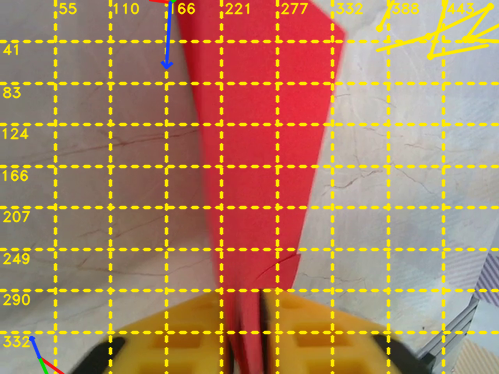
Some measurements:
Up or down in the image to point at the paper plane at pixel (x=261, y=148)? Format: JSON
{"value": "up"}
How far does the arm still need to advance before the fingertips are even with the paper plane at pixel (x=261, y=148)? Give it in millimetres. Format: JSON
{"value_mm": 41}
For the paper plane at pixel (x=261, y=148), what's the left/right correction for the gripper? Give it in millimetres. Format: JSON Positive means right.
{"right_mm": 5}
